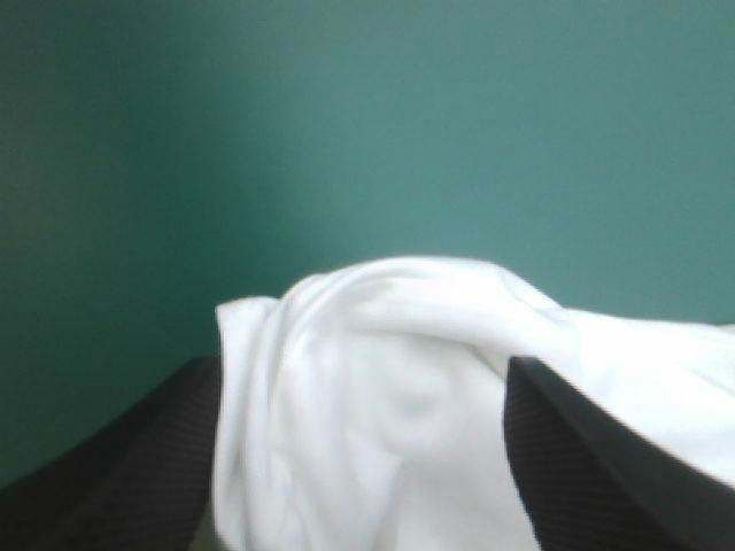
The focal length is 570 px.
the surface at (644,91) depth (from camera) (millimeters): 197
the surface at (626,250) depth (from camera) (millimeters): 190
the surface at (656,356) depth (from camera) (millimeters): 192
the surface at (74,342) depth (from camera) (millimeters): 186
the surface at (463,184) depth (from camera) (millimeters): 193
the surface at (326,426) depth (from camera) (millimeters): 185
